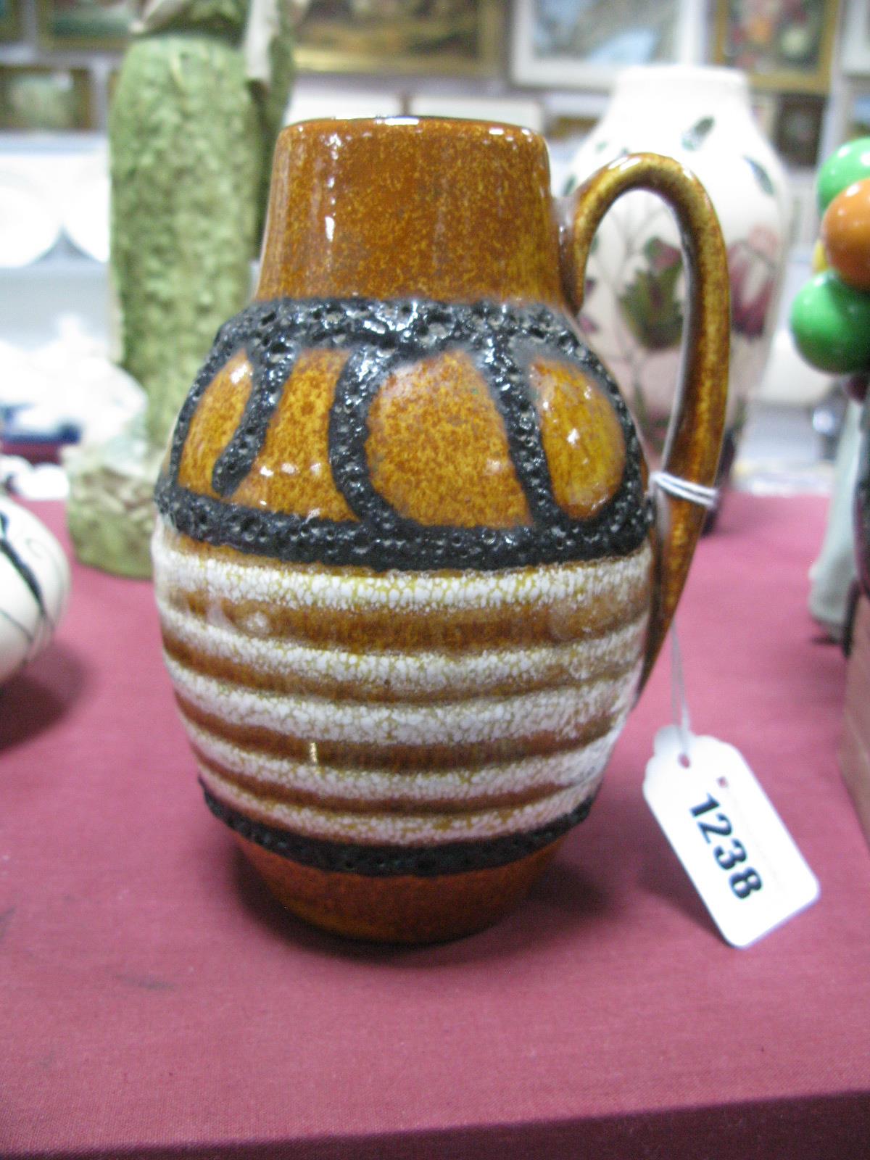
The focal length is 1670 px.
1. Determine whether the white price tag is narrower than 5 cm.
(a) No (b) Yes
(b) Yes
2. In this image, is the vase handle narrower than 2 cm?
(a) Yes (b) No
(b) No
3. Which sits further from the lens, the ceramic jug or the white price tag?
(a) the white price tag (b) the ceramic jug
(a) the white price tag
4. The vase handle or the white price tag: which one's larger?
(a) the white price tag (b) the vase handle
(b) the vase handle
